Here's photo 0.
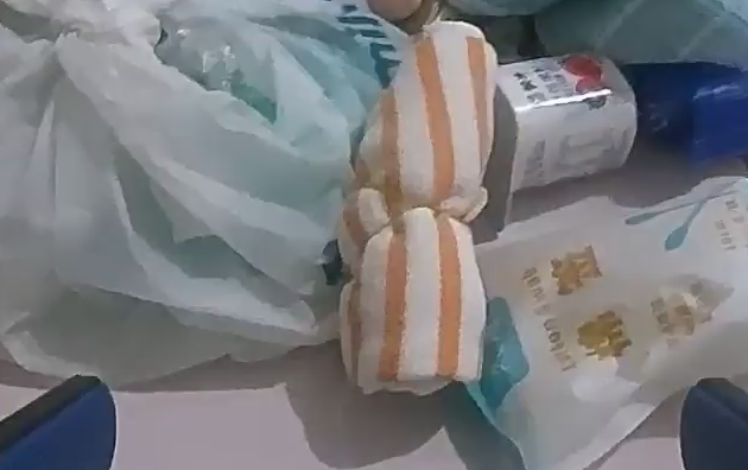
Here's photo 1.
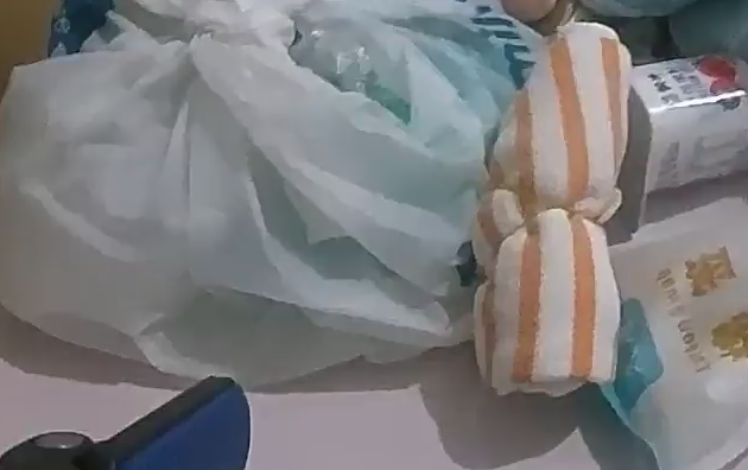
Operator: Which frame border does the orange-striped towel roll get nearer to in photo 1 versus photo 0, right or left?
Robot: Right.
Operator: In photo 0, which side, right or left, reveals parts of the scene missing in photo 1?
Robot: Right.
